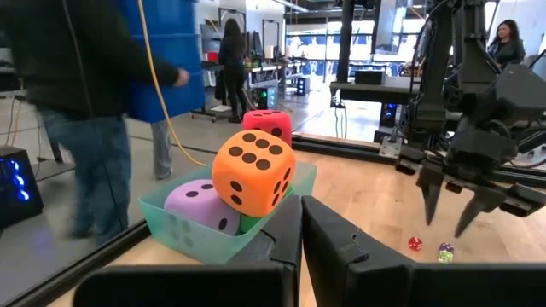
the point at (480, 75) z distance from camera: 44.0 cm
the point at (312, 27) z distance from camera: 461.8 cm
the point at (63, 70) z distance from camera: 87.3 cm
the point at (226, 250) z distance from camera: 32.0 cm
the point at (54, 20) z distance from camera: 81.6 cm
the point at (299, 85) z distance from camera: 491.6 cm
